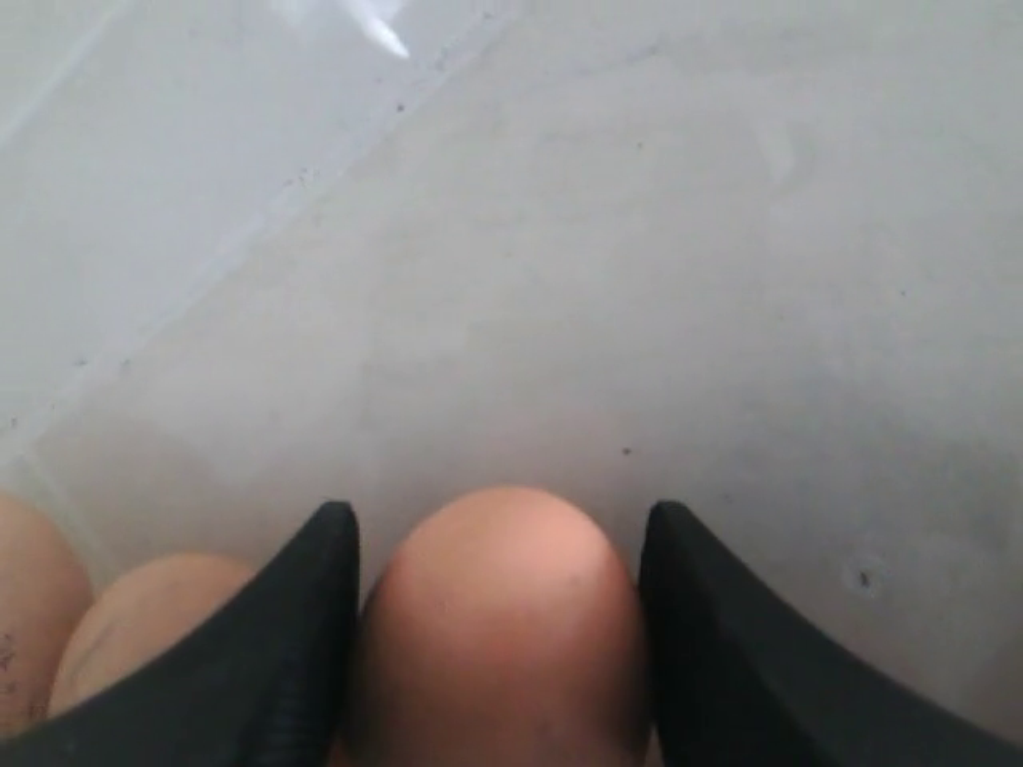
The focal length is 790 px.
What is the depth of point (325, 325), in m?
0.138
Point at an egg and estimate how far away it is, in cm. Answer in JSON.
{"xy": [502, 643], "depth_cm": 9.3}
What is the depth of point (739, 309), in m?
0.120
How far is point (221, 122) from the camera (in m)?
0.137
